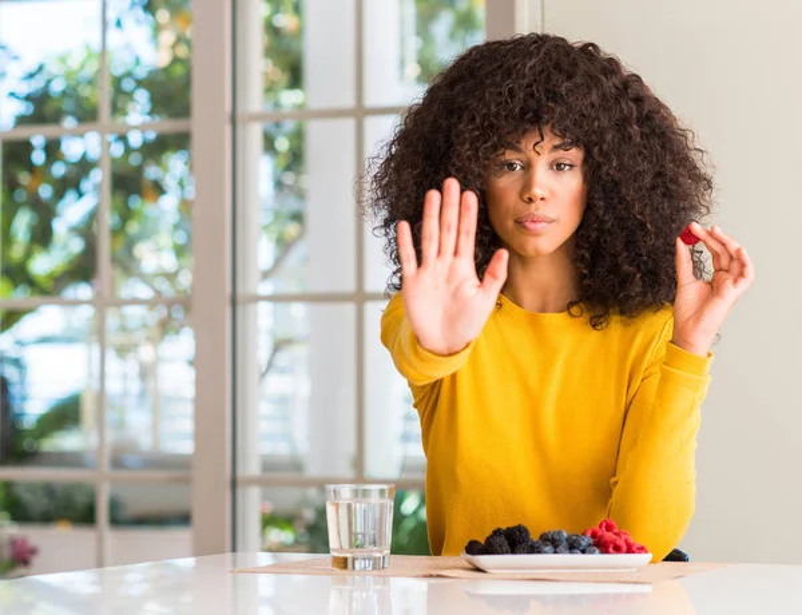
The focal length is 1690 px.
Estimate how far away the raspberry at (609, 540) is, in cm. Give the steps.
Edge pixels: (593, 542), (625, 542)
True span ≈ 3.1 cm
Span in pixels = 625 − 593 = 32 px
Distance = focal length × true span / span in pixels = 1690 × 3.1 / 32 = 163.7 cm
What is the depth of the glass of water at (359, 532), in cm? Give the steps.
Edge pixels: (359, 483), (359, 570)
True span ≈ 8.4 cm
Span in pixels = 570 − 483 = 87 px
Distance = focal length × true span / span in pixels = 1690 × 8.4 / 87 = 163.2 cm
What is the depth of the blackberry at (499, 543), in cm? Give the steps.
Edge pixels: (484, 542), (508, 542)
True span ≈ 2.3 cm
Span in pixels = 508 − 484 = 24 px
Distance = focal length × true span / span in pixels = 1690 × 2.3 / 24 = 162.0 cm
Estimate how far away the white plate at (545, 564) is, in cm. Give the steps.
Edge pixels: (471, 564), (650, 560)
True span ≈ 17.0 cm
Span in pixels = √((650 − 471)² + (564 − 560)²) = 179 px
Distance = focal length × true span / span in pixels = 1690 × 17.0 / 179 = 160.5 cm
